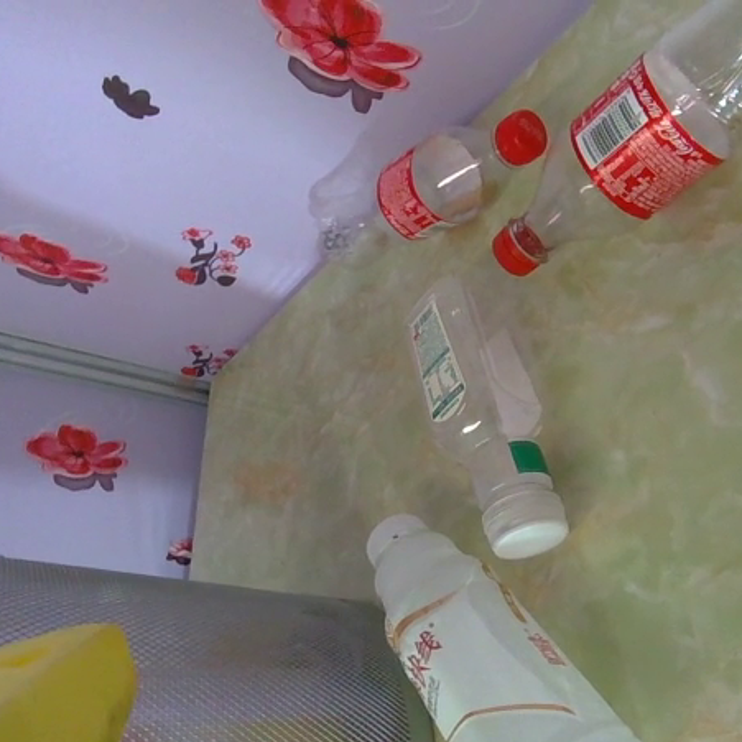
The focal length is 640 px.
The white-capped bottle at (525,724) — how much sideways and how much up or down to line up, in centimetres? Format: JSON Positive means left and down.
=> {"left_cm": -3.4, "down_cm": 15.5}
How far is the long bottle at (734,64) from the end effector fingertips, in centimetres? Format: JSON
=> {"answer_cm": 26.9}
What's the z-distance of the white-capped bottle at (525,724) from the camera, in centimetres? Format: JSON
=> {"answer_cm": 25.5}
